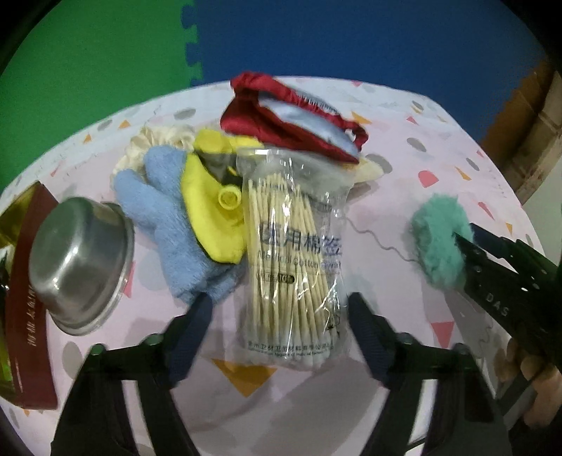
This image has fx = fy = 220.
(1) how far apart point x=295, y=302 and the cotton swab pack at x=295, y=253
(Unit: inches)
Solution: 0.9 in
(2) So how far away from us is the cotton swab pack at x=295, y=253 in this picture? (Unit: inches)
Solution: 4.1 in
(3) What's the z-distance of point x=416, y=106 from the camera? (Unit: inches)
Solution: 12.5 in
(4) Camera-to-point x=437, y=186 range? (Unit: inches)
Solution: 7.7 in
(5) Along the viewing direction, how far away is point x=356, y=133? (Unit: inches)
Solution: 6.1 in
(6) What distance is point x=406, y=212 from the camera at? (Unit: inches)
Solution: 6.8 in
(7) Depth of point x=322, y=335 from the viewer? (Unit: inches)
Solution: 3.9 in
